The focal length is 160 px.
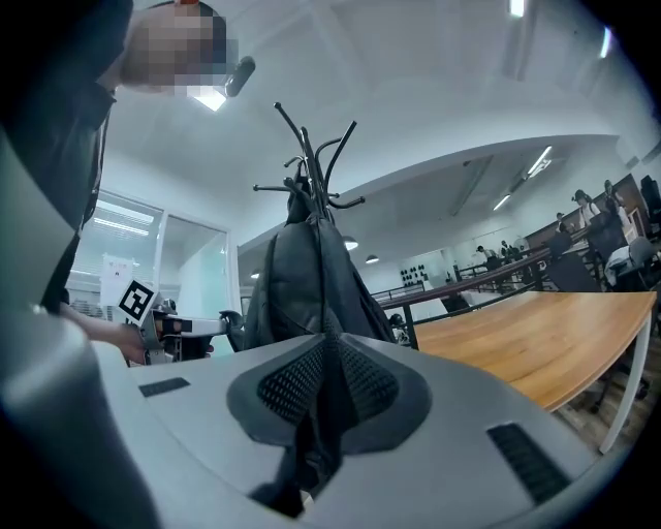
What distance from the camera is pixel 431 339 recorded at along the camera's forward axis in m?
0.68

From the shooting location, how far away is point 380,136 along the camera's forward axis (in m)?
1.55

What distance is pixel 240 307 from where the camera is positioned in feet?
6.39

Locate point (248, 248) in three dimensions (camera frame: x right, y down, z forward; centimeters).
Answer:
(-132.4, -17.2, 230.4)

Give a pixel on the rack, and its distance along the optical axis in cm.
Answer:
(310, 154), 45.1 cm

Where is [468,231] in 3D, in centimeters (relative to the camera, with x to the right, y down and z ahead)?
(512.9, -103.2, 477.7)

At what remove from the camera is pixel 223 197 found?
2134mm

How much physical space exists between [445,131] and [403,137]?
1.643 feet

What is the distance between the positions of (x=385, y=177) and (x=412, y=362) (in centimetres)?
171.8

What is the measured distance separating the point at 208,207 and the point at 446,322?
297.7 cm

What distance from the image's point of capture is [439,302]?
411.4cm

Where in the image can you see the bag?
(304,279)

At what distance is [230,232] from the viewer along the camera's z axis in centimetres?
213.6

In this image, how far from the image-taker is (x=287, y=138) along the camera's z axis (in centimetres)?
199.2

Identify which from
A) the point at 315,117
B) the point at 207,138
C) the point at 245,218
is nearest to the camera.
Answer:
the point at 207,138

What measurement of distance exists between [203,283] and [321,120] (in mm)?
2948

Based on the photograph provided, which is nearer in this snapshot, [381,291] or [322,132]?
[322,132]

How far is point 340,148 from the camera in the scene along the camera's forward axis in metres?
0.35

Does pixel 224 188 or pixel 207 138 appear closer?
pixel 207 138
